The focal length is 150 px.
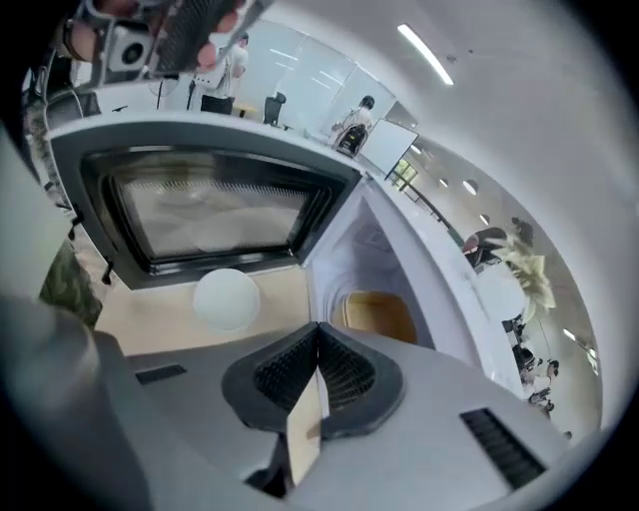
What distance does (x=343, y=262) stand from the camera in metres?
0.402

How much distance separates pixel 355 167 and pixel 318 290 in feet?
0.857

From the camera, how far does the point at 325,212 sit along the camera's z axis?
275 millimetres

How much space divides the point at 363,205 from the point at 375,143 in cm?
332.7

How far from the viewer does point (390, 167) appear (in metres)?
2.340

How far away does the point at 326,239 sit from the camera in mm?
327

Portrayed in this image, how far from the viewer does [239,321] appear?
0.759 ft

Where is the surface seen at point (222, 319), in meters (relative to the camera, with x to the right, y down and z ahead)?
(-0.173, 0.116, 0.224)

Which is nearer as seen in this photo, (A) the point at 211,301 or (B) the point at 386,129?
(A) the point at 211,301

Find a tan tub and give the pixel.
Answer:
(378, 316)

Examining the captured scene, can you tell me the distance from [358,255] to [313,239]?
0.151 meters

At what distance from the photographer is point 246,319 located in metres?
0.237

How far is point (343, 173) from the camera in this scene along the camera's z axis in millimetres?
206

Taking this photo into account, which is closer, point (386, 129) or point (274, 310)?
point (274, 310)

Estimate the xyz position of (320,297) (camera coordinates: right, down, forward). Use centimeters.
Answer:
(-0.1, 10.1, 33.3)

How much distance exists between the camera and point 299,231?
30.8 cm

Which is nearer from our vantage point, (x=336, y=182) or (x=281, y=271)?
(x=336, y=182)

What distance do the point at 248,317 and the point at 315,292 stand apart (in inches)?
5.97
